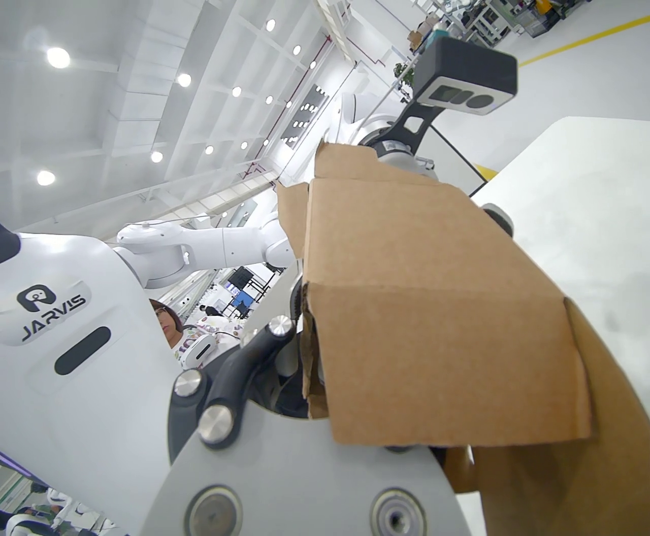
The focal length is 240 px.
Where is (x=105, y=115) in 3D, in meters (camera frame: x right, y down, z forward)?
(-3.467, -2.313, 3.737)

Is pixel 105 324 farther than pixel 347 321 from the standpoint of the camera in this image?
Yes

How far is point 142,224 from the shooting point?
1.598 feet

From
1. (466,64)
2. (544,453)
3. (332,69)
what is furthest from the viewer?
(332,69)

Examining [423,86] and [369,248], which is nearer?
[369,248]

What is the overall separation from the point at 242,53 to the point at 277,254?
5946 millimetres

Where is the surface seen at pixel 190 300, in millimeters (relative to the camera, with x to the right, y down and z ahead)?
(-2955, 1019, 5617)

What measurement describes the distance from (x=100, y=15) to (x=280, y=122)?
14.799 feet

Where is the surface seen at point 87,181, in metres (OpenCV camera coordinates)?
(-4.045, -1.320, 4.053)

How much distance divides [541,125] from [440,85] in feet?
6.283

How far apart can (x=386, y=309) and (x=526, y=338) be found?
0.039 m

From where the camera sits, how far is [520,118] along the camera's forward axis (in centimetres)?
162.4

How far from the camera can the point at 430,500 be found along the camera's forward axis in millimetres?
42

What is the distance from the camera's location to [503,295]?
0.225 ft

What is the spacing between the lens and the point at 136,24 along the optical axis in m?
3.060

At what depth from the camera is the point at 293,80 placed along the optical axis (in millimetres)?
6401

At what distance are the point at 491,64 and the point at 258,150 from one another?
24.986ft

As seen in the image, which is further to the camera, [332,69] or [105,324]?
[332,69]

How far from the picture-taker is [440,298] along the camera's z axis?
0.068 meters

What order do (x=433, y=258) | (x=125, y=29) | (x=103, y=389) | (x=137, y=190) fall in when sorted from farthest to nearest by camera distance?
(x=137, y=190), (x=125, y=29), (x=103, y=389), (x=433, y=258)

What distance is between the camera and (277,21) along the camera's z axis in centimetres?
475.3

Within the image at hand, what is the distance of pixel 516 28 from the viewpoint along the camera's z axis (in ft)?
7.595

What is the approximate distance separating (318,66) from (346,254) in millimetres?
7778
